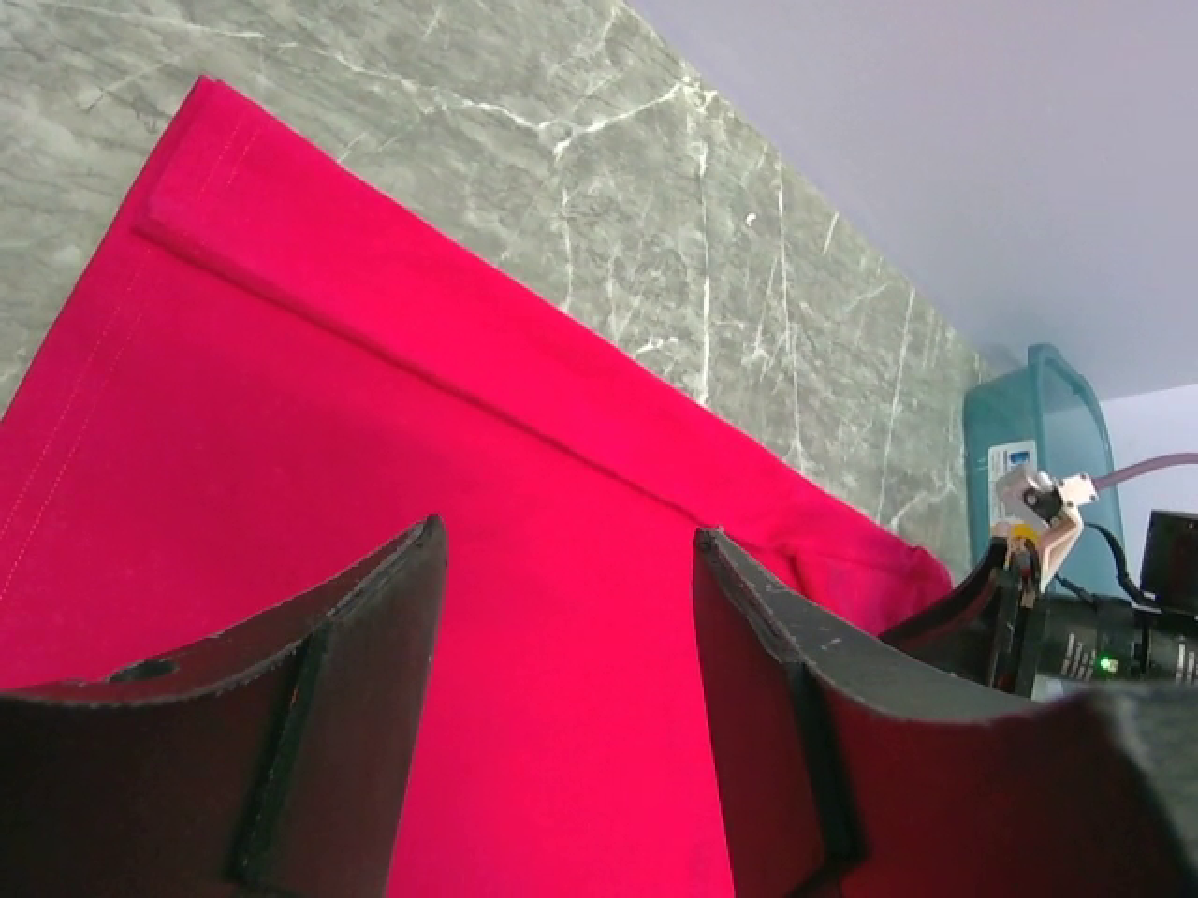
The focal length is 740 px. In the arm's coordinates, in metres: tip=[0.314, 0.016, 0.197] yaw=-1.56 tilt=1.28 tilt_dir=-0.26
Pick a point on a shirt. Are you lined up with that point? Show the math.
Shirt: at (377, 485)
Going straight down, the gripper lands at: (264, 599)
Gap right in the image ~ 0.041 m
Gap up in the image ~ 0.053 m
Image right, in the arm's axes = (cos(yaw), sin(yaw)) = (cos(-1.56), sin(-1.56)) = (0.011, -1.000)
Image up, in the arm's axes = (-sin(yaw), cos(yaw)) = (1.000, 0.011)
Move = gap right * image right + gap up * image up = 0.041 * (0.011, -1.000) + 0.053 * (1.000, 0.011) = (0.053, -0.040) m
Target = tip + move = (0.314, 0.016) + (0.053, -0.040) = (0.367, -0.024) m
Length of the move = sqrt(0.053**2 + (-0.040)**2) = 0.066 m
Lined up (within 0.02 m)? 0.066 >= 0.02, so no
